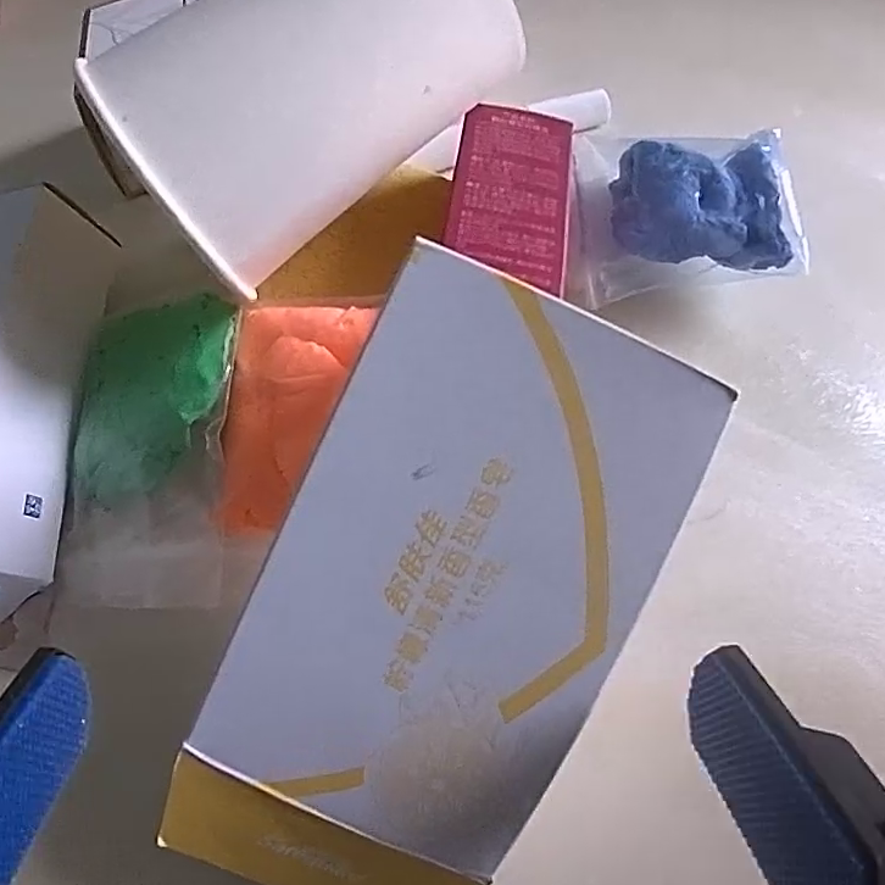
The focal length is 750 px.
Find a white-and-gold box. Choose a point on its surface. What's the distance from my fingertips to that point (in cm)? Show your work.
Where the fingertips would meet: pixel (388, 656), depth ~ 13.1 cm
White-and-gold box: pixel (449, 601), depth ~ 11.9 cm
Ahead = object depth - fingertip depth = 11.9 - 13.1 = -1.2 cm
Right of the fingertips ~ 1.0 cm
Down from the fingertips ~ -1.2 cm
Straight-line distance = sqrt(ahead**2 + right**2 + down**2) = sqrt((-1.2)**2 + 1.0**2 + (-1.2)**2) = 2.0 cm
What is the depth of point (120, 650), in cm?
18.3
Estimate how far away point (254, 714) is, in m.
0.119
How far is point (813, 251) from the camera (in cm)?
21.6
